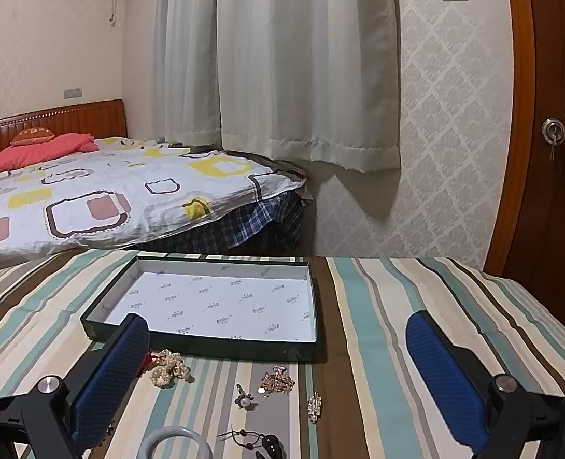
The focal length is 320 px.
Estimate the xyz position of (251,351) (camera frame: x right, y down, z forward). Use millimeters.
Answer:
(-37, 150, 370)

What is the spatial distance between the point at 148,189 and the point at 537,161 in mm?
1173

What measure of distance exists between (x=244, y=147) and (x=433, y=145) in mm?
775

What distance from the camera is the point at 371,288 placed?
0.529 m

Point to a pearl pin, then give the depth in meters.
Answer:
(244,400), 0.304 meters

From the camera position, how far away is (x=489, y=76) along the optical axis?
0.654 m

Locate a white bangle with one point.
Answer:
(179, 455)

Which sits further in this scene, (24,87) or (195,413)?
(24,87)

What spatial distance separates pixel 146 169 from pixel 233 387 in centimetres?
107.4

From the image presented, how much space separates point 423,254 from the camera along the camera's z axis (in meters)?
0.962

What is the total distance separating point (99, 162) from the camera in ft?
4.626

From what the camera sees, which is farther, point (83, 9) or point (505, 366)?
point (83, 9)

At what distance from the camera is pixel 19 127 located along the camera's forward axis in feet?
5.997

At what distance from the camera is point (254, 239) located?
1.097m

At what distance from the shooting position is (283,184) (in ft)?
3.794

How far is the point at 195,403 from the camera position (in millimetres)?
306

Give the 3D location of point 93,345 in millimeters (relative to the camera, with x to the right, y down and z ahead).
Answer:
(-266, 165, 369)

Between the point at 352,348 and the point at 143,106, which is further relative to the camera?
the point at 143,106

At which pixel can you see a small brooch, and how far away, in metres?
(314, 405), 0.308 metres

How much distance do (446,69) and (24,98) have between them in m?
2.885
